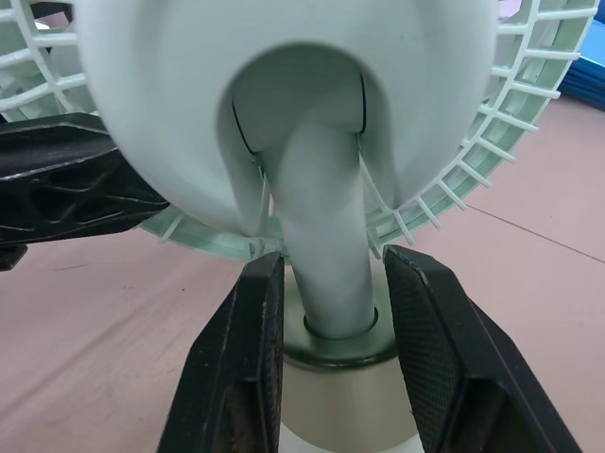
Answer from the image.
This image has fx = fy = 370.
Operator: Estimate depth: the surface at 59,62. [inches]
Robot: 3.0
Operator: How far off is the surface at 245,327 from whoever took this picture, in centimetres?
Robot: 6.5
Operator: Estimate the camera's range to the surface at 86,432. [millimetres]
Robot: 192
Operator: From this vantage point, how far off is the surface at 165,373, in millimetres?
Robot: 211
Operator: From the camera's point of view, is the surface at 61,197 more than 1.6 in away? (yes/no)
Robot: yes
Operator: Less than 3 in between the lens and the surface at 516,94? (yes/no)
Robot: no
